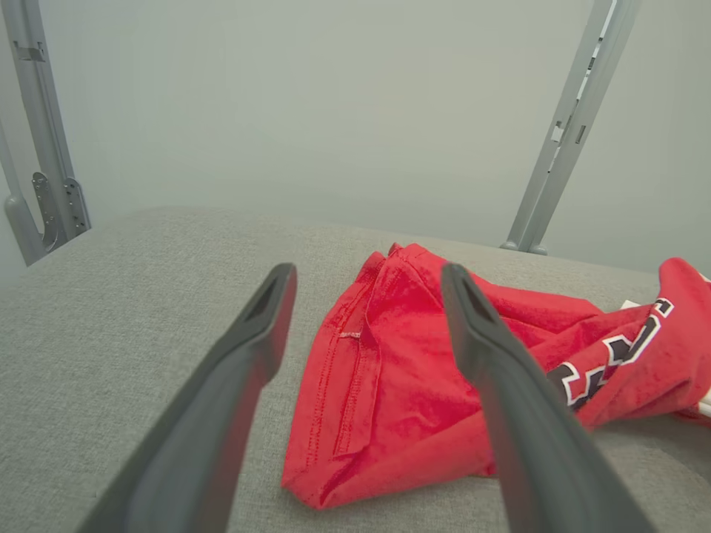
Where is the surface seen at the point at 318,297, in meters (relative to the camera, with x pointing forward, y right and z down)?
(0.316, -0.032, 0.027)

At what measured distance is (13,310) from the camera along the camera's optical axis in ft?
0.907

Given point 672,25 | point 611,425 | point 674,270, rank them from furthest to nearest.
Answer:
point 672,25 → point 674,270 → point 611,425

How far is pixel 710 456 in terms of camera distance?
0.229m

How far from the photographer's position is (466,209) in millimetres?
765

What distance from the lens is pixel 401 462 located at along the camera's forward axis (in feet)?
0.596

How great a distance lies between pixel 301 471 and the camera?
187mm

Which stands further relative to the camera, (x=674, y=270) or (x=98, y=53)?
(x=98, y=53)

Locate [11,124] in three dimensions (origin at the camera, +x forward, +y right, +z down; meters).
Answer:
(0.630, -0.631, -0.260)

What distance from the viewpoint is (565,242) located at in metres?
0.797

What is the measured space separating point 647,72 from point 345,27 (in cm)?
54.2

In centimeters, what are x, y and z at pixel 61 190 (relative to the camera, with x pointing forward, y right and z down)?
(76.9, -64.1, -16.6)

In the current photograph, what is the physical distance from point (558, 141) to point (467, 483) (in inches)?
27.12

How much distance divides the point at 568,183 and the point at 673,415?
23.17 inches

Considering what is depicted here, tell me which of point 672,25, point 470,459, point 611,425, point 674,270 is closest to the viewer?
point 470,459

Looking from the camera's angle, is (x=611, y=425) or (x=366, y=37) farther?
(x=366, y=37)

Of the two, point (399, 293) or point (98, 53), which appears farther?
point (98, 53)

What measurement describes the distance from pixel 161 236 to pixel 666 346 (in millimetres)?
440

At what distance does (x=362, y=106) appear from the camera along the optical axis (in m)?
0.670

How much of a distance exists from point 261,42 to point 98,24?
0.954 ft

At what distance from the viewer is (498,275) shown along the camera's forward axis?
1.299 ft

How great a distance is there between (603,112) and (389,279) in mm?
640

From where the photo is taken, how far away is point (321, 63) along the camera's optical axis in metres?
0.634
